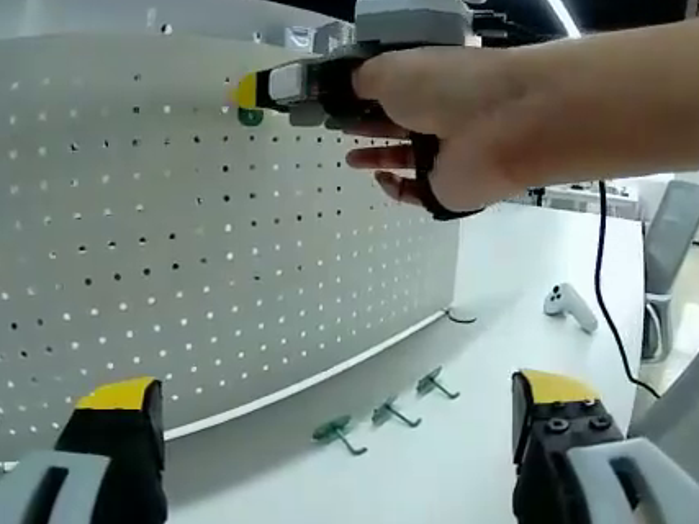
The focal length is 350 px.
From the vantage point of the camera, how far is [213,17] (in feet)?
7.107

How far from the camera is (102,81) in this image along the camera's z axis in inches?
7.16

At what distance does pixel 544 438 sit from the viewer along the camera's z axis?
0.236 feet

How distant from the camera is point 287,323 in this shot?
14.23 inches

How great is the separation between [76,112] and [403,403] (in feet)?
1.384

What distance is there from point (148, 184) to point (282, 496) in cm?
28.1

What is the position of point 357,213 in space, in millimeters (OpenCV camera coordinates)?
(9, -55, 394)

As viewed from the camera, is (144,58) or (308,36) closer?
(144,58)

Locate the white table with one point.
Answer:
(429, 510)

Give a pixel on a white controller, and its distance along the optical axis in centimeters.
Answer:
(568, 303), 51.9 centimeters

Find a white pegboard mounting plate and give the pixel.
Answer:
(136, 228)

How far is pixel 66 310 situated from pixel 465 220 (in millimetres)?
1397

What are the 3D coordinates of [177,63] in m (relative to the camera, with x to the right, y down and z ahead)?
(-0.138, -0.155, 0.218)

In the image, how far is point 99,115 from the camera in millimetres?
189

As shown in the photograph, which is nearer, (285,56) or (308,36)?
(285,56)

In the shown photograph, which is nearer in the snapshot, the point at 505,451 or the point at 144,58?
the point at 144,58

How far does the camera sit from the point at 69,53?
0.155 meters

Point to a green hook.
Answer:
(249, 118)

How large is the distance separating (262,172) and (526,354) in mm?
426

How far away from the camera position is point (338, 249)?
385mm

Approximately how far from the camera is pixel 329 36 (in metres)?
2.405
